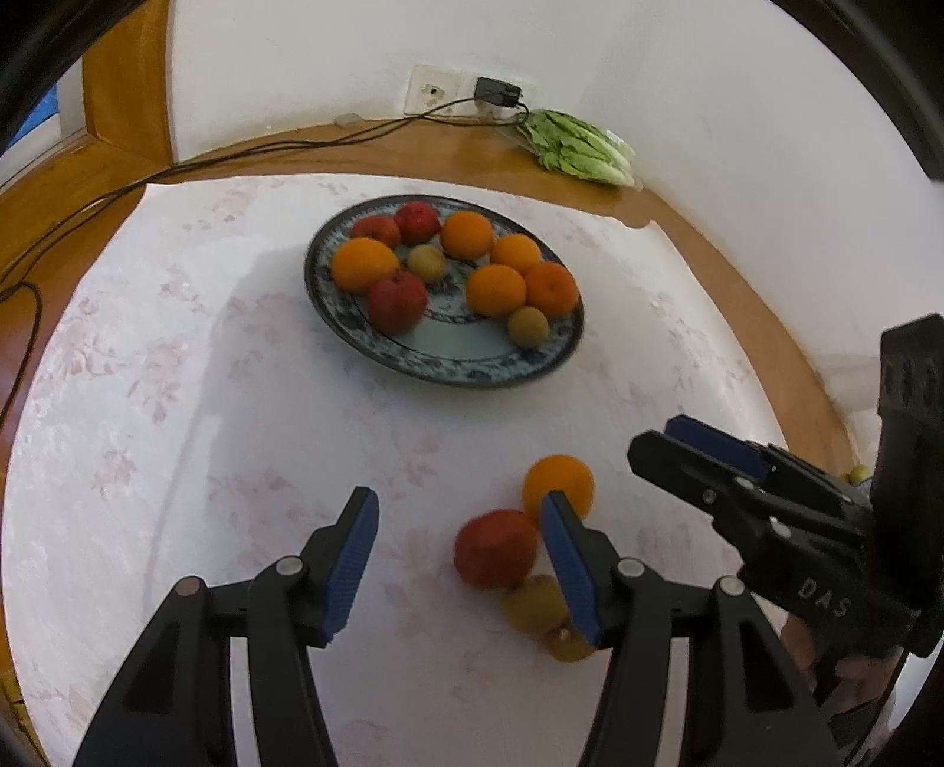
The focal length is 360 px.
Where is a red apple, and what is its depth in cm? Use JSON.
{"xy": [398, 297], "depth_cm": 16.7}
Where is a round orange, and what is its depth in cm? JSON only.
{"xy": [466, 235], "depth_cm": 21.3}
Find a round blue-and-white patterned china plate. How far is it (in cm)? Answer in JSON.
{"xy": [454, 347], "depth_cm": 19.4}
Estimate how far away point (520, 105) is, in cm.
41.1
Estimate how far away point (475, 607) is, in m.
0.135
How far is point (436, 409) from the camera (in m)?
0.178
